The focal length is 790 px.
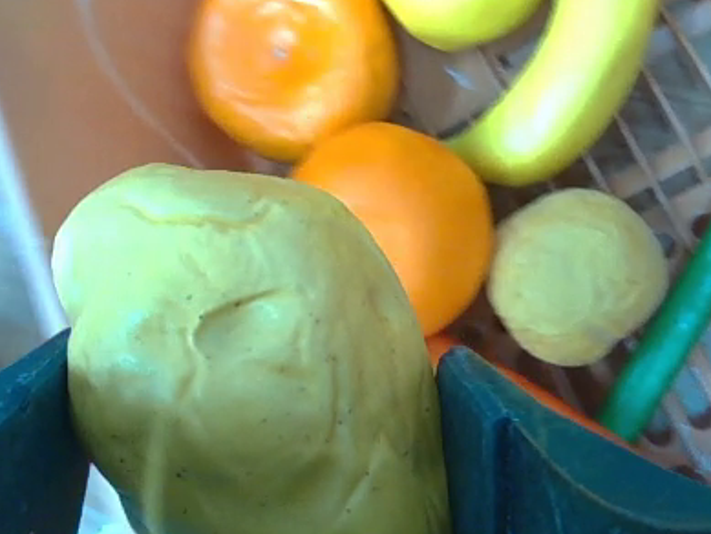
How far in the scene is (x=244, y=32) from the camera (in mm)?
289

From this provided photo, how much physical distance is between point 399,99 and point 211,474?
241 mm

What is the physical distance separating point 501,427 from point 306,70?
211mm

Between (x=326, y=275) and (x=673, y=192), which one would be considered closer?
(x=326, y=275)

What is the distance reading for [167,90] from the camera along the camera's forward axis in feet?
0.968

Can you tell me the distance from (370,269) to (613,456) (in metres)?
0.045

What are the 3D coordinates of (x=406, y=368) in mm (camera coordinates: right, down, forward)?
(8, 15, 121)

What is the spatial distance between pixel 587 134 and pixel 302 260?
186 mm

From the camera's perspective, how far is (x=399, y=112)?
32.8cm

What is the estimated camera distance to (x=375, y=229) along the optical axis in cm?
24.7

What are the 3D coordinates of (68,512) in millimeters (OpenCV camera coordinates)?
(-41, 35, 108)

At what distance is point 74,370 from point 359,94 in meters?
0.194

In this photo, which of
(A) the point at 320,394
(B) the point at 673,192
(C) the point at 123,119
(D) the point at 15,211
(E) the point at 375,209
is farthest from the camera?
(B) the point at 673,192

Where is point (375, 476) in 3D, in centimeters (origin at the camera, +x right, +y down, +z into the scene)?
(0.3, 3.0, 11.2)

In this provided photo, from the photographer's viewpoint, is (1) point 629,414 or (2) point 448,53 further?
(2) point 448,53

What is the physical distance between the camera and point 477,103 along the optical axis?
1.043 feet

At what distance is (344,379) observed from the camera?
0.111 metres

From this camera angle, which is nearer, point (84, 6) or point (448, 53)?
point (84, 6)

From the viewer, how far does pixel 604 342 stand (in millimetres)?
255

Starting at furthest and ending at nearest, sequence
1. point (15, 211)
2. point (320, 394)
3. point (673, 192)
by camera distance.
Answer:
1. point (673, 192)
2. point (15, 211)
3. point (320, 394)

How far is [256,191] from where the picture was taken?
0.388 feet

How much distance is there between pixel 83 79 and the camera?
25.5 centimetres

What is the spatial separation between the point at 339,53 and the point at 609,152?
0.107 metres
